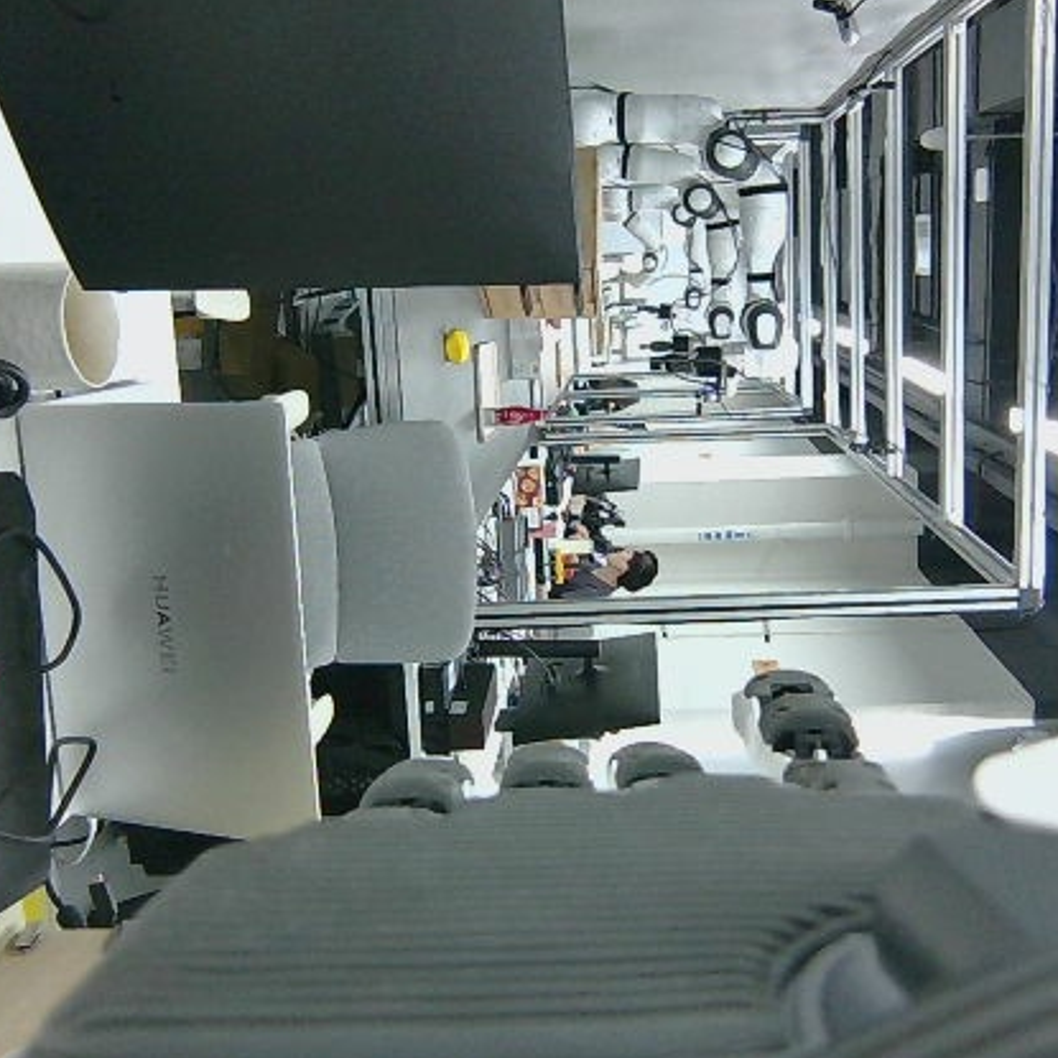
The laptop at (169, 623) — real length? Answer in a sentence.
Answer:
The object referred to as the laptop at (169, 623) is roughly 0.311 m long.
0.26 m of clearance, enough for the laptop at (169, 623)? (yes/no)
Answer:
yes
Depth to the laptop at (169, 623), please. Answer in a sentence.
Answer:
Looking through the camera, the laptop at (169, 623) is about 0.820 m away.
